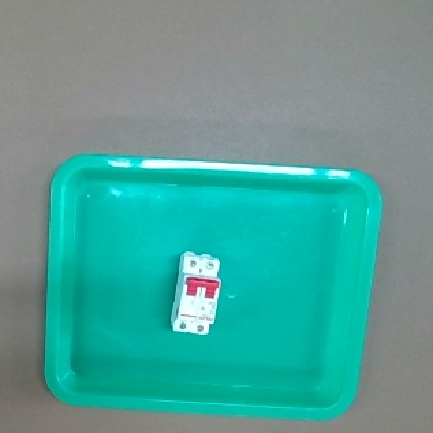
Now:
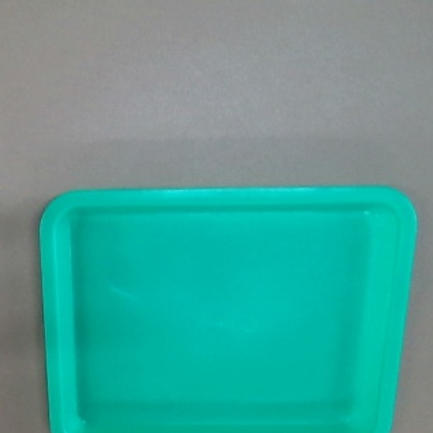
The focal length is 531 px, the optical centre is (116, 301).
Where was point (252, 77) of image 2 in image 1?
[244, 70]
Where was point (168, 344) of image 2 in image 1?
[158, 305]
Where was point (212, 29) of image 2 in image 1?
[213, 27]
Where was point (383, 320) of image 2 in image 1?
[351, 291]
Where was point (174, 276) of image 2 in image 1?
[167, 241]
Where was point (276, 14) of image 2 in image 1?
[268, 19]
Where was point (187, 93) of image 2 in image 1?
[189, 80]
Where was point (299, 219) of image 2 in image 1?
[281, 197]
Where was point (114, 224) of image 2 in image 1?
[116, 190]
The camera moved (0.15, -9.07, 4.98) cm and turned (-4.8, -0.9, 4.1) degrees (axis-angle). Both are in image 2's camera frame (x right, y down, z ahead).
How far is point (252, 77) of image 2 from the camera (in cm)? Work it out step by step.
Same point in image 1: (244, 70)
Lens distortion: small
Without the rotation = (244, 70) rotated by (4.8, 0.9, -4.1) degrees = (239, 5)
Shift in y = 5 − 77 = -72 px
Pixels from centre = 5 − 301 = -296 px
Depth = (focal length × move down − pixels from centre × move ahead) / shift = (531 × (-9.07) − (-296) × 4.98) / (-72) = (-4816.17 − (-1474.08)) / (-72) = -3342.09 / (-72) = 46.4 cm
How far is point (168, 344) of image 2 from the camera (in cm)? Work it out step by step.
Same point in image 1: (158, 305)
Lens distortion: small
Without the rotation = (158, 305) rotated by (4.8, 0.9, -4.1) degrees = (165, 257)
Shift in y = 257 − 344 = -87 px
Pixels from centre = 257 − 301 = -44 px
Depth = (focal length × move down − pixels from centre × move ahead) / shift = (531 × (-9.07) − (-44) × 4.98) / (-87) = (-4816.17 − (-219.12)) / (-87) = -4597.05 / (-87) = 52.8 cm
